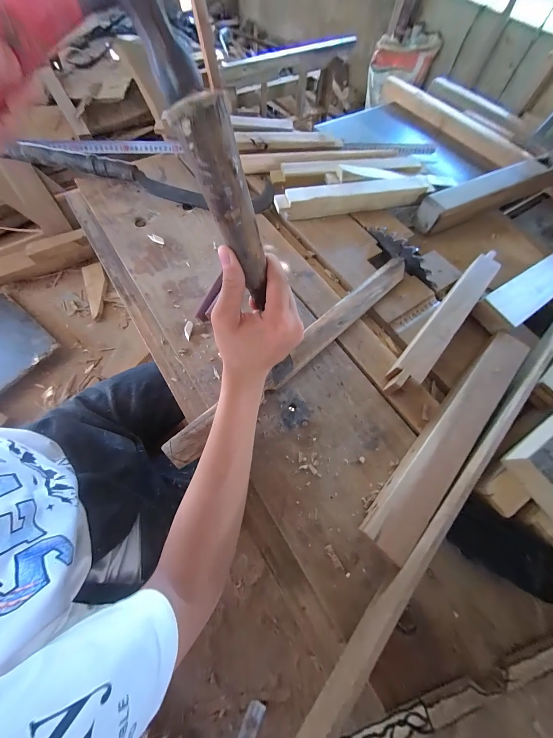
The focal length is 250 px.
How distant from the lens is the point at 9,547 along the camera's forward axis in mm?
201

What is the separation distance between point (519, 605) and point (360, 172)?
2.187ft

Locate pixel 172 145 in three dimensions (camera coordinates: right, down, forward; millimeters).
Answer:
(-220, -472, 521)

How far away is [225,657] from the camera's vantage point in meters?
0.843

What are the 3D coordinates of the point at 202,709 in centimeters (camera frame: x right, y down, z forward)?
(-23.6, 109.0, 79.1)

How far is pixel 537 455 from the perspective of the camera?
24.8 centimetres

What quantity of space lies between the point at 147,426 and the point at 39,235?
1.790 meters

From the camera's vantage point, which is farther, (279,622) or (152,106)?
(152,106)

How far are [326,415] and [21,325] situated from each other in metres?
1.762

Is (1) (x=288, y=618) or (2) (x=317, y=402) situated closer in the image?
(2) (x=317, y=402)

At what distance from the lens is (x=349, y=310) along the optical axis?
374mm

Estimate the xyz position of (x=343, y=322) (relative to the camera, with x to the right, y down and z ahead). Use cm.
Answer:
(10.0, -6.9, 36.7)

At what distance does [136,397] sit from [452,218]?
28.64 inches

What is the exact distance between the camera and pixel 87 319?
136.5 cm

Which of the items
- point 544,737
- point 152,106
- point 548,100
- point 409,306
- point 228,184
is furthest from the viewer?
point 152,106

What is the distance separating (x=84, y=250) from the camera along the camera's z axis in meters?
1.445

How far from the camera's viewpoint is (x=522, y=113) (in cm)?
75.1

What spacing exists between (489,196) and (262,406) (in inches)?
24.59

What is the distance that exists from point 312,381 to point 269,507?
161 mm

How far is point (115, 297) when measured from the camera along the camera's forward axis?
142.6 centimetres

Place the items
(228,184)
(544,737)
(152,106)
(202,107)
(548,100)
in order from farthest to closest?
(152,106)
(548,100)
(544,737)
(228,184)
(202,107)

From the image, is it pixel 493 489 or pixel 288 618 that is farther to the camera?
pixel 288 618

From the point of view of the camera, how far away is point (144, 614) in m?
0.193
